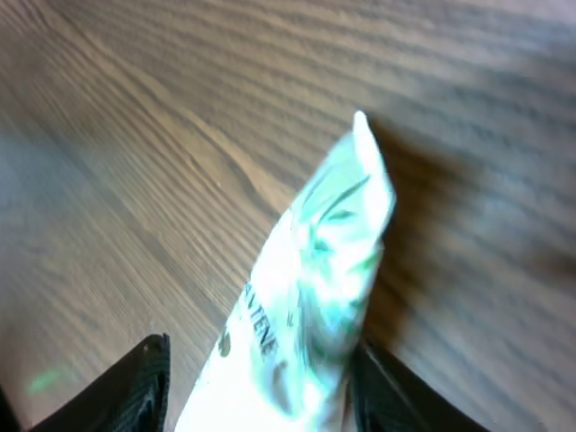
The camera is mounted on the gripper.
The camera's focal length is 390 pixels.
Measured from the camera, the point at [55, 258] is 27.2cm away.
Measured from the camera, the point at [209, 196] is 17.9cm away.
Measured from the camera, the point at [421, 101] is 12.5cm away.
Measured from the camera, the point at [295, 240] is 10.8cm away.
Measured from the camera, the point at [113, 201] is 22.2cm away.
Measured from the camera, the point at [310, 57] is 14.4cm away.
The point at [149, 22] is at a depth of 18.8cm.
